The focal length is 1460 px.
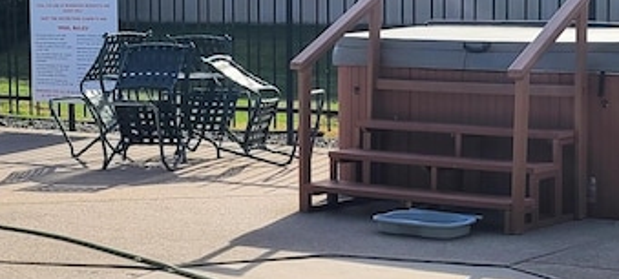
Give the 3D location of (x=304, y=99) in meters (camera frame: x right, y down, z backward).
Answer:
(-0.04, -0.26, -9.57)

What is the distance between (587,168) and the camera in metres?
9.02

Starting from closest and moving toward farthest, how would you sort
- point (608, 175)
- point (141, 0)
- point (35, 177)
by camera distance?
point (608, 175)
point (35, 177)
point (141, 0)

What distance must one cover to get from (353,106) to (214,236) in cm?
174

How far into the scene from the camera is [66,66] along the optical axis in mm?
14719

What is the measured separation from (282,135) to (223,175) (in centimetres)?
352

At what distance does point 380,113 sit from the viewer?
980 cm

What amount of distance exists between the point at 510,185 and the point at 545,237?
736 mm

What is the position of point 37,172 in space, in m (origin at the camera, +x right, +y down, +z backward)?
(-2.21, 0.27, -11.83)

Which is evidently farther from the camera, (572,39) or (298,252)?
(572,39)

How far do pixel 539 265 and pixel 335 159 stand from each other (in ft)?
7.61

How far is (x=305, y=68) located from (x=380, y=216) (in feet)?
4.22

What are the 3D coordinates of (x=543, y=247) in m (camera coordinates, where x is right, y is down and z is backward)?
(1.29, 0.60, -8.10)

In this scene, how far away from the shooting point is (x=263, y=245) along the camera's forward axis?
8.27 meters

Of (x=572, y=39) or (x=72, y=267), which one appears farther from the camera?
(x=572, y=39)

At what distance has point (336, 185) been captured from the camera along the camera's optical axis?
9339 mm

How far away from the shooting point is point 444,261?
771cm

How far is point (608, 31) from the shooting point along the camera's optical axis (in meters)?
10.1

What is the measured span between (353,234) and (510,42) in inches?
64.2

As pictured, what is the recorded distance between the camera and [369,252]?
8020 millimetres

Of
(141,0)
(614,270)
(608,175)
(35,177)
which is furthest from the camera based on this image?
(141,0)

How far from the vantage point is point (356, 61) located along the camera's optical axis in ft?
32.2

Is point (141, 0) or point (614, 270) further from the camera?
point (141, 0)
